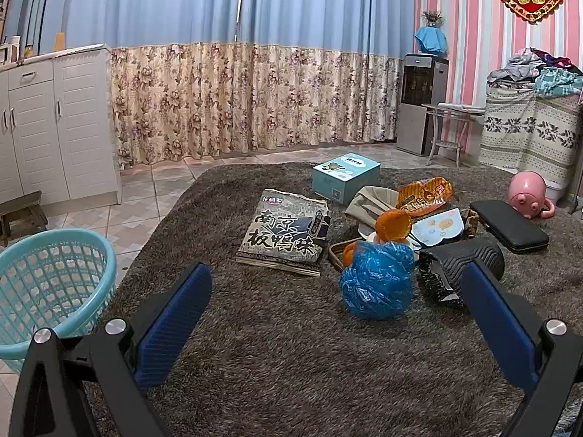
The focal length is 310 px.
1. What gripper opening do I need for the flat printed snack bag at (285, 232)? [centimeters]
~9.5 cm
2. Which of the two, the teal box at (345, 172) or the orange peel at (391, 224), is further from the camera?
the teal box
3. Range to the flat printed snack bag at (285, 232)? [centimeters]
~35.3 cm
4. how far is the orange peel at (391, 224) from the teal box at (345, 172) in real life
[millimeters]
~178 mm
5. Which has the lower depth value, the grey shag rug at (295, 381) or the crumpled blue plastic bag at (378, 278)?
the grey shag rug
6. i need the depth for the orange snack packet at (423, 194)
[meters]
~0.514 m
